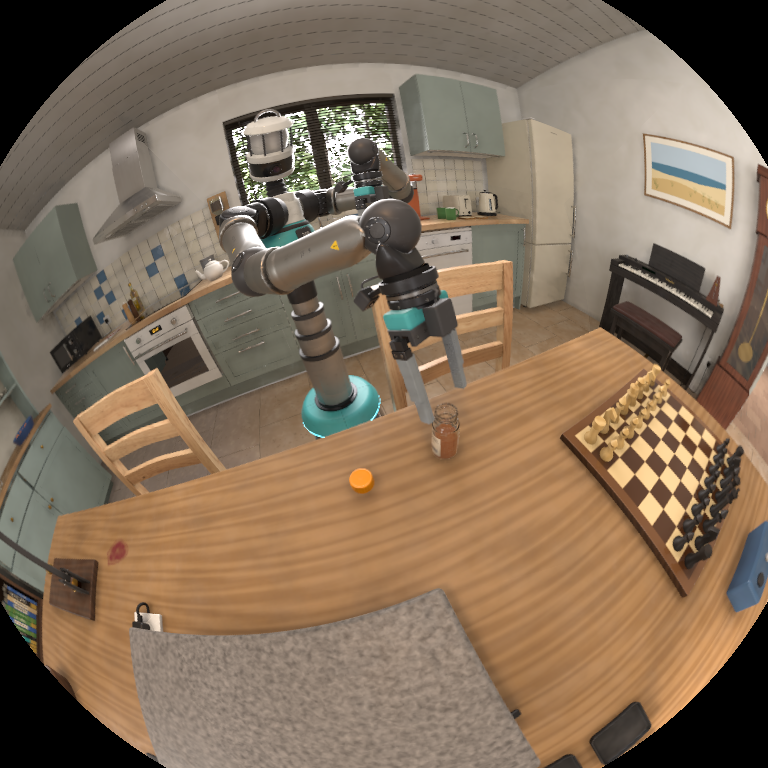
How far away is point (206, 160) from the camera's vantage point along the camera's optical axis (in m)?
1.173

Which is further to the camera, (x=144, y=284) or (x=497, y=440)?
(x=144, y=284)

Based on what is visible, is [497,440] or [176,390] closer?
[497,440]

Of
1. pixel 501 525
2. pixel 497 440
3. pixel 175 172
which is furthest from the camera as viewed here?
pixel 175 172

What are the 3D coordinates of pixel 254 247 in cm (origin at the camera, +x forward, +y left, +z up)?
(37.0, 21.8, 22.9)

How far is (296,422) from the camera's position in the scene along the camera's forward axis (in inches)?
63.78

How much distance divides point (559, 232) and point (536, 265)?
45.9cm

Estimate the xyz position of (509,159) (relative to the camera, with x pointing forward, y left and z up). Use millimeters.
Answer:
(1575, -1114, 1993)

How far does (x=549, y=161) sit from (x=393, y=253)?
8.219ft

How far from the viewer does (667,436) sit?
12.38 inches

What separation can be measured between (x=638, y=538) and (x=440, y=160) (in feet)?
8.926

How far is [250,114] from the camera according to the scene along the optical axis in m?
1.074

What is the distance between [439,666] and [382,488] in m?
0.289

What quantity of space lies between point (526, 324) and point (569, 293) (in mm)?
874

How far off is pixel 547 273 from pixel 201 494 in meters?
2.864

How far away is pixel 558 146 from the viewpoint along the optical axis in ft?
4.205

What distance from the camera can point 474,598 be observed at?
249 mm

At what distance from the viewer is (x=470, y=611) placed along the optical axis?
0.237 metres

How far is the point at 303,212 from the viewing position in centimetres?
68.6

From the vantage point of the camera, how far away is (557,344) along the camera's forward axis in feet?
6.032

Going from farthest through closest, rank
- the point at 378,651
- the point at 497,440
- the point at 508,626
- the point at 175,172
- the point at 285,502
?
the point at 175,172, the point at 497,440, the point at 285,502, the point at 508,626, the point at 378,651

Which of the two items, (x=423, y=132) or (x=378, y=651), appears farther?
(x=423, y=132)

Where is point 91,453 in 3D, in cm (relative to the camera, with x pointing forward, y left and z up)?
(139.2, 287.3, -68.3)
